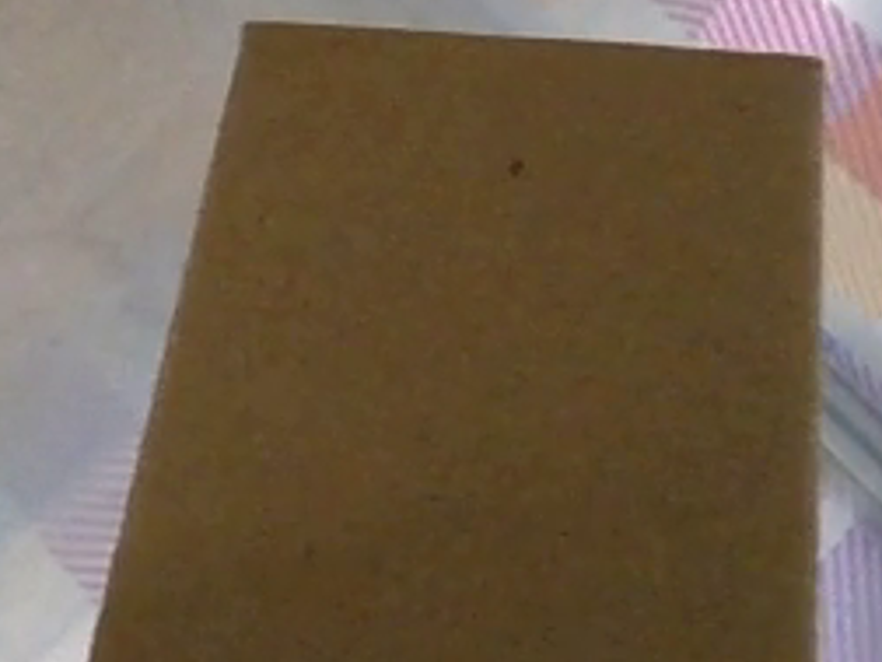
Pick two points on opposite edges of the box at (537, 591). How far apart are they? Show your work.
Real size ≈ 4.0 cm
Edge pixels: (110, 591), (813, 591)
Size in pixels = 813 - 110 = 703 px
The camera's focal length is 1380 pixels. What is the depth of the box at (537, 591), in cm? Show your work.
Depth = focal length · real size / size in pixels = 1380 · 4.0 / 703 = 7.9 cm
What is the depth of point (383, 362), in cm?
8.6
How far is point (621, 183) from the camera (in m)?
0.091
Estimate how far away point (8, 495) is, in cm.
38.9
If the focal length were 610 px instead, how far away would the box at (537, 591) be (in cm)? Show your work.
Depth = focal length · real size / size in pixels = 610 · 4.0 / 703 = 3.5 cm
